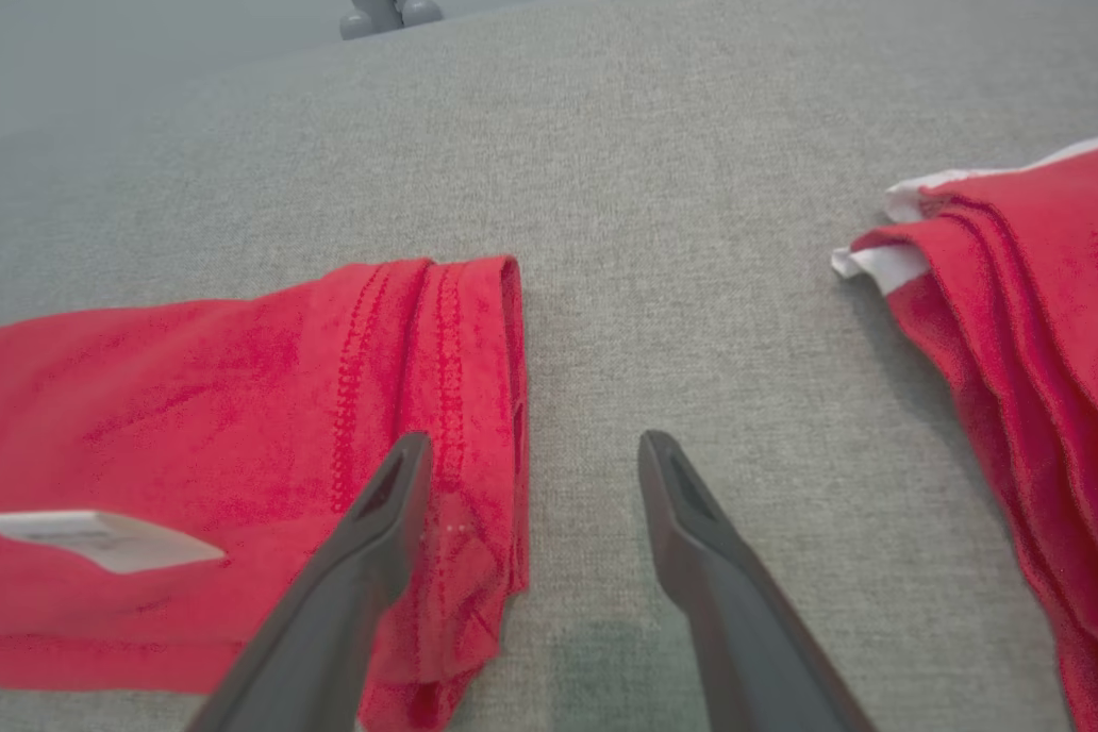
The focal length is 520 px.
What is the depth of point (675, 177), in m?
0.168
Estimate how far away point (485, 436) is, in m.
0.117
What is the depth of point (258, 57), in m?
0.566
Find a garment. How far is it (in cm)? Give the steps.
Pixel: (162, 399)
Opposite edges: (186, 302), (186, 692)
Size in pixels = 692 - 302 = 390 px
True size ≈ 10.8 cm
Distance = focal length × true size / size in pixels = 520 × 10.8 / 390 = 14.4 cm
